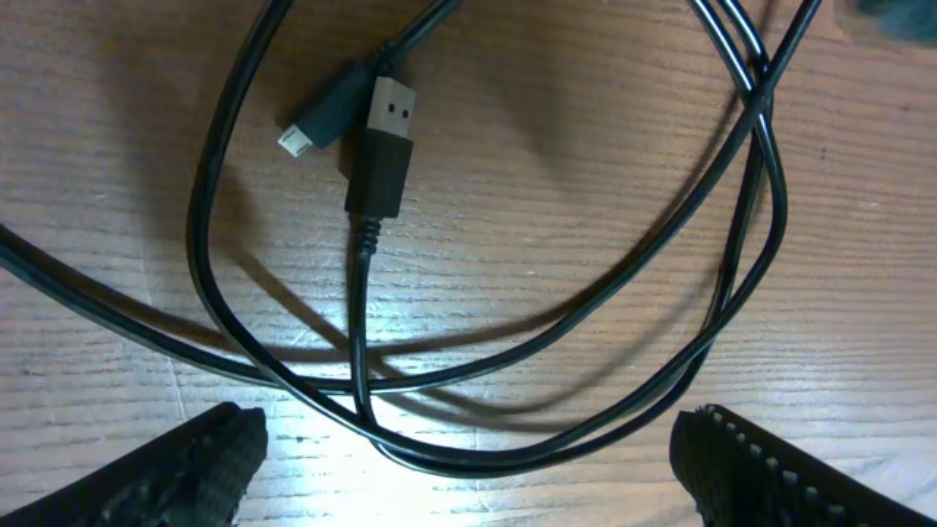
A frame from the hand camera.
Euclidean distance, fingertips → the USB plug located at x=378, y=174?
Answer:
Around 0.065 metres.
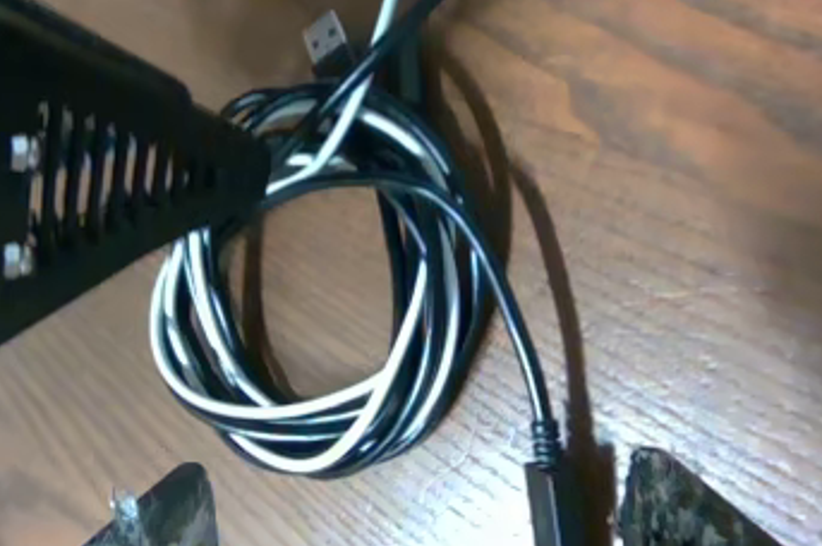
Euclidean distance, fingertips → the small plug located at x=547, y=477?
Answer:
Around 0.085 metres.
